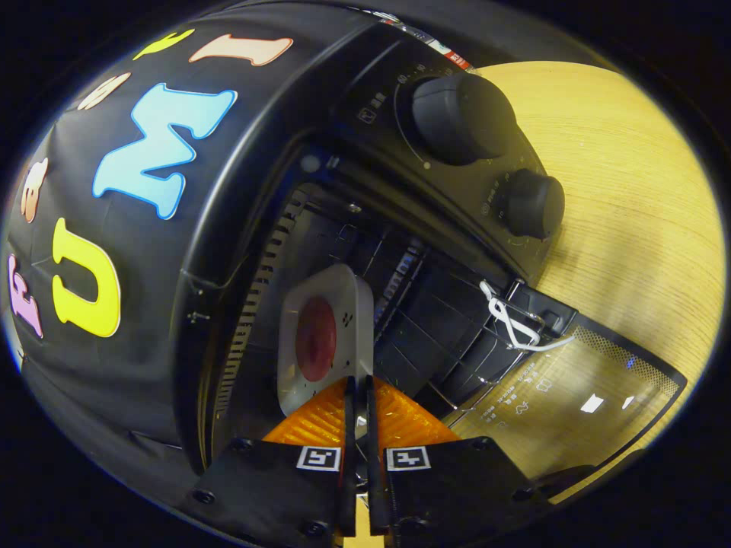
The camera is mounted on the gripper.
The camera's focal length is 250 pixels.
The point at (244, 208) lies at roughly 0.061 meters from the camera.
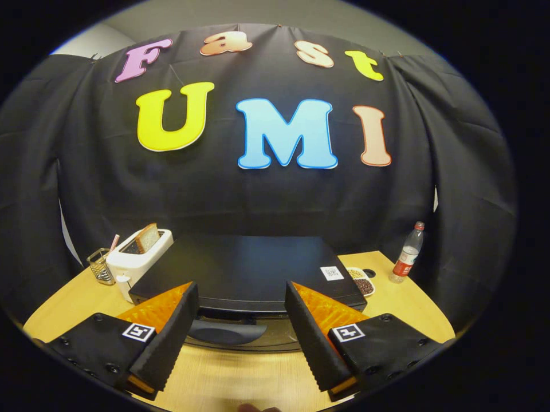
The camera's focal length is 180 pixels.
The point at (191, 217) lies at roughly 0.582 meters from the camera.
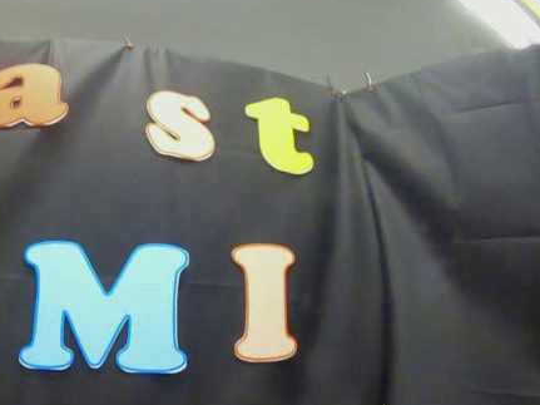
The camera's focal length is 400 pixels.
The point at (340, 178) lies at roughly 1.111 meters from the camera.
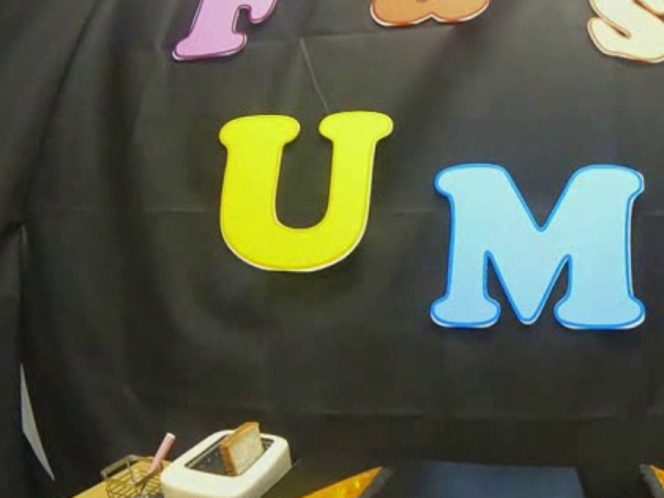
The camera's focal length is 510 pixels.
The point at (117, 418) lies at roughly 0.914 meters from the camera.
